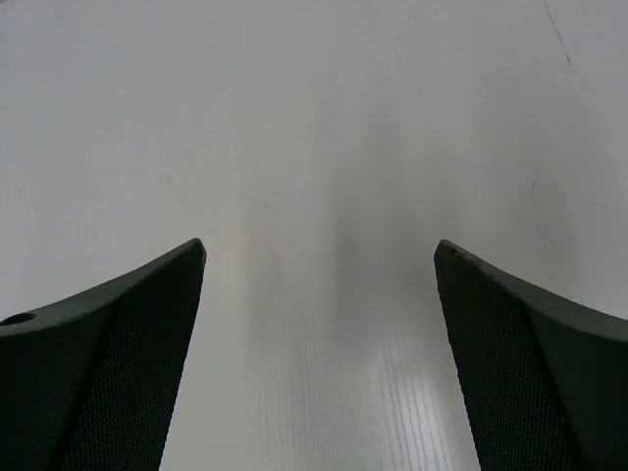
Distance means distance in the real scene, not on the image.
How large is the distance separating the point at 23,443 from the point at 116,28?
1.871 feet

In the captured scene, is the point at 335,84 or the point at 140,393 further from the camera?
the point at 335,84

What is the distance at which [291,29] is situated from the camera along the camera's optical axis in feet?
1.258

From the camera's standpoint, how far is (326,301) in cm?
28.4

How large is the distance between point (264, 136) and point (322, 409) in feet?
0.766

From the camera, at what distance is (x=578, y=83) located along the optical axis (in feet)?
0.875

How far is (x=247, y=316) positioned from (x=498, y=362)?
231mm

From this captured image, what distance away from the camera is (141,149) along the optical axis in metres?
0.410

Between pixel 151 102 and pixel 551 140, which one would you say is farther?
pixel 151 102

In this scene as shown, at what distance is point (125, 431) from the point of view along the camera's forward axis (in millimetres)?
86

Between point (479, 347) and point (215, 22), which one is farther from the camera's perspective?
point (215, 22)

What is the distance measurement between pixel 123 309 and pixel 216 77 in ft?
1.221

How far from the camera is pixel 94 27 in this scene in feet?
1.670

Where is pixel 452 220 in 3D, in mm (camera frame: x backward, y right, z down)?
(-270, 93, -16)

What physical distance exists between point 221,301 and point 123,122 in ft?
0.853

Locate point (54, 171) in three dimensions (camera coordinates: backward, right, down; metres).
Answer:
(-0.452, -0.307, -0.085)

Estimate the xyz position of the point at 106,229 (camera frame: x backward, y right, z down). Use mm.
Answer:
(-392, -214, -15)

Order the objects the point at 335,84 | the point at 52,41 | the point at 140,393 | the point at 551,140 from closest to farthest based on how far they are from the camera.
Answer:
the point at 140,393 < the point at 551,140 < the point at 335,84 < the point at 52,41

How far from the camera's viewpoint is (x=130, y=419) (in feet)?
0.291

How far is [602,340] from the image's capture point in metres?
0.062

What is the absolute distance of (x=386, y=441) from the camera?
24.1cm

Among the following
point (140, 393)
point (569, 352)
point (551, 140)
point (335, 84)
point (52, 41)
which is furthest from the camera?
point (52, 41)

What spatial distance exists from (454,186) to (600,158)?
8.9cm
